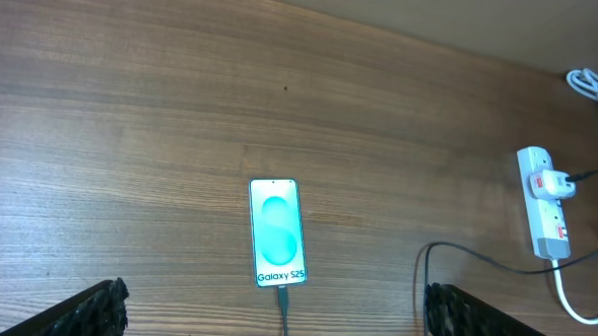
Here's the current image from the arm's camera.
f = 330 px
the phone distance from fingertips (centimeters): 35.7
